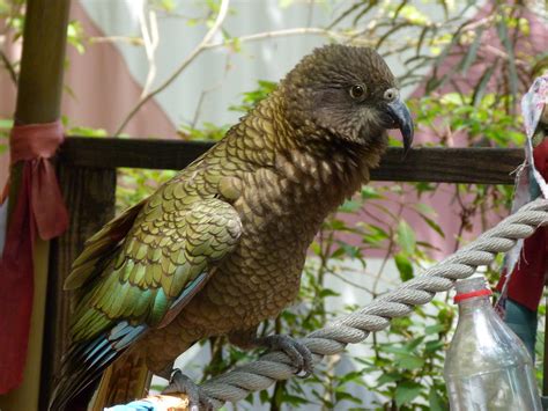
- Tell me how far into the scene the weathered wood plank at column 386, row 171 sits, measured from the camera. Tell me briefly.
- Roughly 1.39 meters from the viewpoint.
